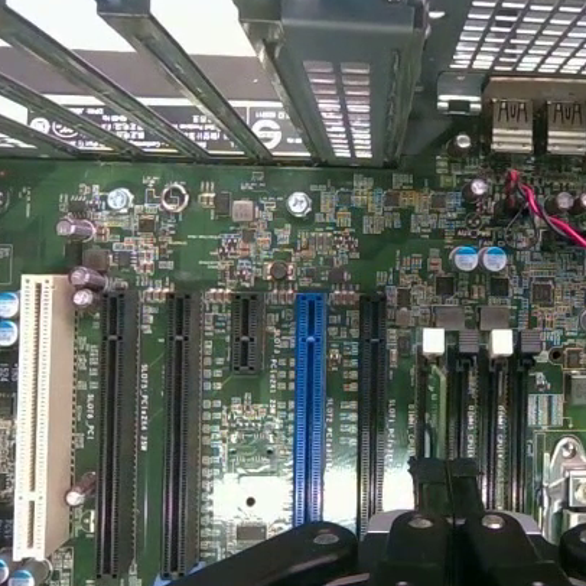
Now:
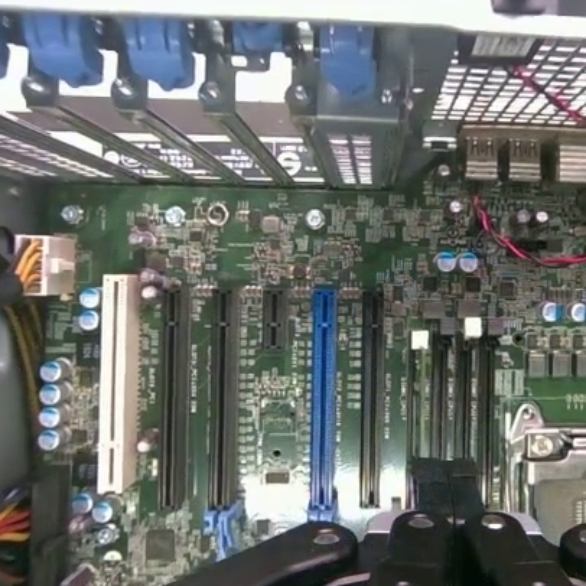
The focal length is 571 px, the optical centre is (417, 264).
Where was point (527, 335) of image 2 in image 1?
[567, 351]
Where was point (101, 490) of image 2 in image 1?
[18, 555]
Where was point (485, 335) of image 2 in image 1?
[518, 352]
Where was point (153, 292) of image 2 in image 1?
[89, 296]
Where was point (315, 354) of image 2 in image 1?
[299, 375]
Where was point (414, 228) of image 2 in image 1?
[425, 216]
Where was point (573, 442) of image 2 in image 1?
out of view
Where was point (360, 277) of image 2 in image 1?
[356, 278]
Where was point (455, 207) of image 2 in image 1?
[477, 187]
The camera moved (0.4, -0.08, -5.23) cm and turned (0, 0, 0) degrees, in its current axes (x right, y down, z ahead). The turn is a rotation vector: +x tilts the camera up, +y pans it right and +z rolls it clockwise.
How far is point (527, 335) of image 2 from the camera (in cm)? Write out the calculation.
Match in image 1: (567, 351)
Lens distortion: small
Corrected for the turn = (567, 351) rotated by (0, 0, 0) degrees = (567, 351)
Disparity in x = 567 - 527 = 40 px
Pixels from centre = 567 - 417 = 150 px
Depth = (focal length * move right - pixels from centre * move ahead) / disparity = (571 * 0.4 - 150 * (-5.23)) / 40 = (228.4 - (-784.5)) / 40 = 1012.9 / 40 = 25.3 cm
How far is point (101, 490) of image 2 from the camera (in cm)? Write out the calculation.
Match in image 1: (18, 555)
Lens distortion: small
Corrected for the turn = (18, 555) rotated by (0, 0, 0) degrees = (18, 555)
Disparity in x = 18 - 101 = -83 px
Pixels from centre = 18 - 417 = -399 px
Depth = (focal length * move right - pixels from centre * move ahead) / disparity = (571 * 0.4 - (-399) * (-5.23)) / (-83) = (228.4 - 2086.77) / (-83) = -1858.37 / (-83) = 22.4 cm
